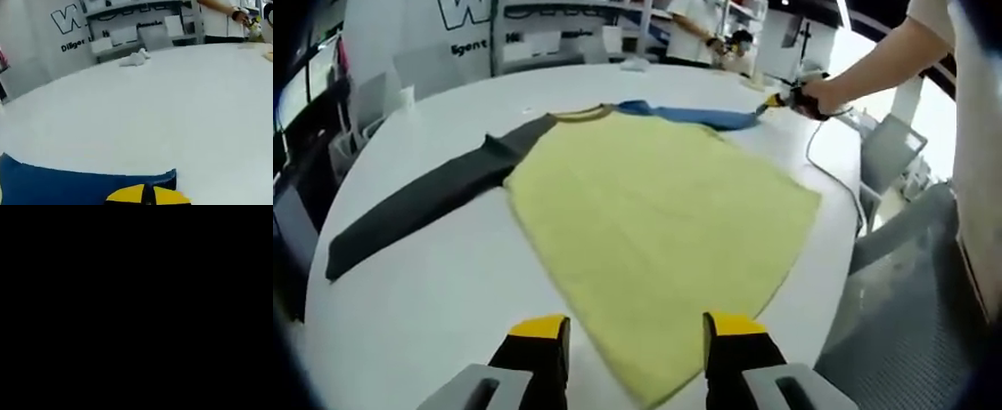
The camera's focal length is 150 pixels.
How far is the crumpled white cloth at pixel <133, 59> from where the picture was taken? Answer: 70.2 cm
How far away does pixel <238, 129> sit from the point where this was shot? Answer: 22.7 cm
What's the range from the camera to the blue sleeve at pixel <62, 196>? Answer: 17.8 cm
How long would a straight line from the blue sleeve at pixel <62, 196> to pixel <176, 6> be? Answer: 284.0 cm
